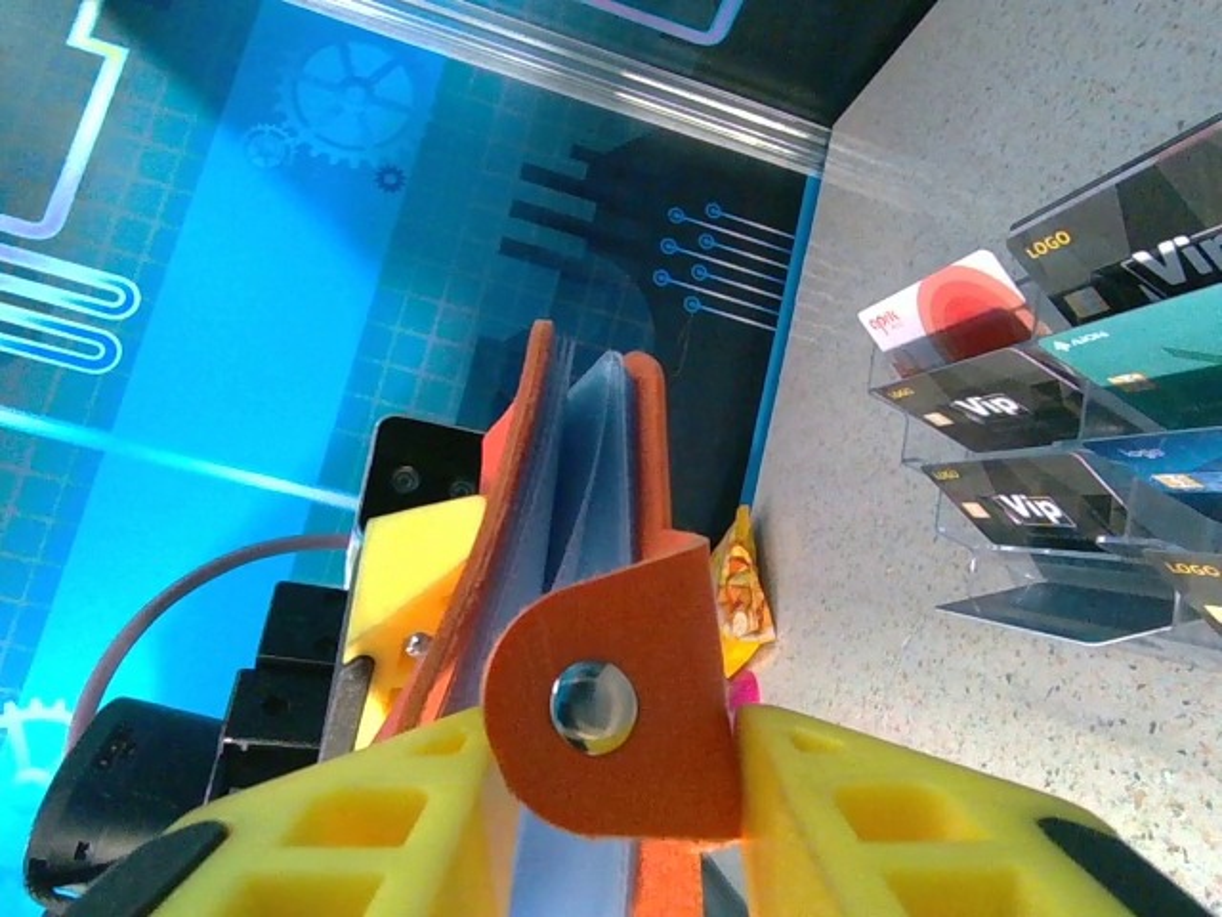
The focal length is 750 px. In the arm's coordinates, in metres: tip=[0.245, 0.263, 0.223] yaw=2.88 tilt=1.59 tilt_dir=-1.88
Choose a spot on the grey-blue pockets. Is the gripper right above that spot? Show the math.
Grey-blue pockets: at (581, 480)
Going straight down, the gripper lands: right of the picture
Offset right in the picture ~ 0.018 m, after correcting for the viewing angle (in raw pixels, the point is left of the landing spot)
Offset up in the picture ~ 0.034 m
Picture right, in the arm's axes = (cos(yaw), sin(yaw)) = (cos(2.88), sin(2.88)) = (-0.966, 0.259)
Picture up, in the arm's axes = (-sin(yaw), cos(yaw)) = (-0.259, -0.966)
Move = offset right * picture right + offset up * picture up = 0.018 * (-0.966, 0.259) + 0.034 * (-0.259, -0.966) = (-0.026, -0.028) m
New position = tip + move = (0.245, 0.263) + (-0.026, -0.028) = (0.219, 0.235) m
Distance to move = sqrt((-0.026)**2 + (-0.028)**2) = 0.038 m
Lined up (within 0.02 m)? 0.038 >= 0.02, so no
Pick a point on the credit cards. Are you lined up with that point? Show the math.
Credit cards: at (1098, 352)
Going straight down, the gripper lands: right of the picture
Offset right in the picture ~ 0.055 m, after correcting for the viewing angle (in raw pixels, the point is left of the landing spot)
Offset up in the picture ~ 0.128 m
Picture right, in the arm's axes = (cos(yaw), sin(yaw)) = (cos(2.88), sin(2.88)) = (-0.966, 0.259)
Picture up, in the arm's axes = (-sin(yaw), cos(yaw)) = (-0.259, -0.966)
Move = offset right * picture right + offset up * picture up = 0.055 * (-0.966, 0.259) + 0.128 * (-0.259, -0.966) = (-0.086, -0.109) m
New position = tip + move = (0.245, 0.263) + (-0.086, -0.109) = (0.159, 0.154) m
Distance to move = sqrt((-0.086)**2 + (-0.109)**2) = 0.139 m
Lined up (within 0.02 m)? 0.139 >= 0.02, so no
